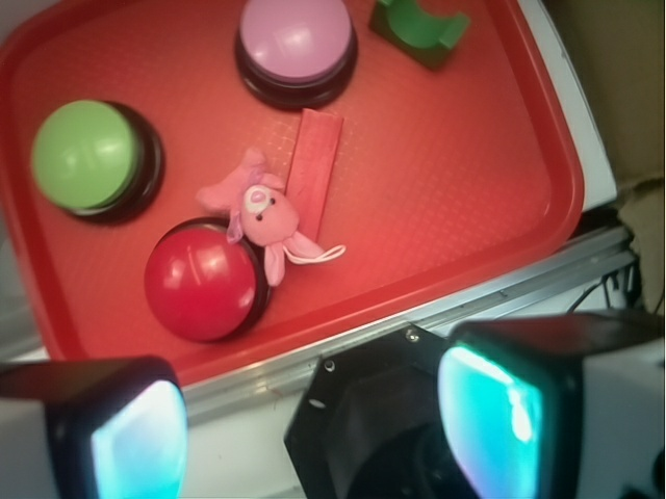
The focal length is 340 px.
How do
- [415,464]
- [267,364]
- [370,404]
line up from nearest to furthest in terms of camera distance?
[415,464]
[370,404]
[267,364]

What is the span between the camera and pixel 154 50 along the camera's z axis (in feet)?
0.788

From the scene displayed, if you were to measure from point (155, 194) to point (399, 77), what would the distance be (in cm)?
19.6

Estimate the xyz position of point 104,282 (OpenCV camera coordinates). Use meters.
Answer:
(-0.151, 0.020, 0.238)

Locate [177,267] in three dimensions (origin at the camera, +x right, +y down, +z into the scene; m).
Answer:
(-0.085, 0.008, 0.208)

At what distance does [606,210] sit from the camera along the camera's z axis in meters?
0.260

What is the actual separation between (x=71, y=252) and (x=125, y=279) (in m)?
0.045

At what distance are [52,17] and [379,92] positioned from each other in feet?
0.840

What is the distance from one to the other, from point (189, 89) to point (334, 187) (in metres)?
0.126

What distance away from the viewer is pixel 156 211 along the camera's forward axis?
0.240 meters

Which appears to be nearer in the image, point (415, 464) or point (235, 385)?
point (415, 464)

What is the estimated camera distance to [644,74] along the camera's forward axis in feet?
0.738

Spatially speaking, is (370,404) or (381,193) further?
(381,193)

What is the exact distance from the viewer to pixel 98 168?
8.15 inches

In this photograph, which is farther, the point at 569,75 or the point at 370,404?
the point at 569,75

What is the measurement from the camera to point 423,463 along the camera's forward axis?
16.0 cm

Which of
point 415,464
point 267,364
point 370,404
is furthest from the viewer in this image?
point 267,364

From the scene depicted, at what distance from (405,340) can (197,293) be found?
0.138 metres

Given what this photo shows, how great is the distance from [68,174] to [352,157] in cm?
18.7

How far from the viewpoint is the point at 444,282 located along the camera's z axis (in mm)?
237

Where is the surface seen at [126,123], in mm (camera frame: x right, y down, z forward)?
(-121, -84, 211)

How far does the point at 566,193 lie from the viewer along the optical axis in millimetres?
245

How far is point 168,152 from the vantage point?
9.47 inches
